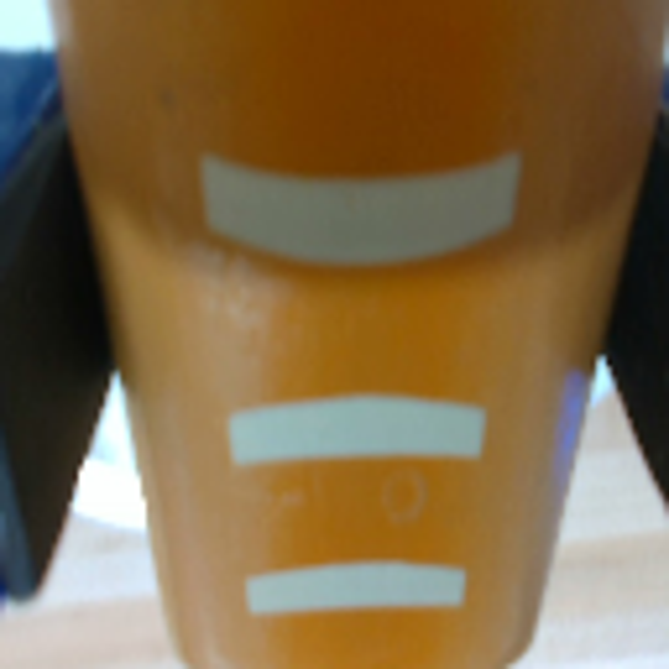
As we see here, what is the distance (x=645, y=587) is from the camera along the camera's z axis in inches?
10.83

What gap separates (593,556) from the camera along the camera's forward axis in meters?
0.277

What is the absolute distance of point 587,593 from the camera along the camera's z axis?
0.277m

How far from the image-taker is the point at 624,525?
0.278m

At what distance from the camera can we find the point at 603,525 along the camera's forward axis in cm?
27.8

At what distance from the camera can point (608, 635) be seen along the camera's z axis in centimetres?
27.5

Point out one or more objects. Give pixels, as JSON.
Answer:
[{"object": "toast", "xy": [342, 342]}]
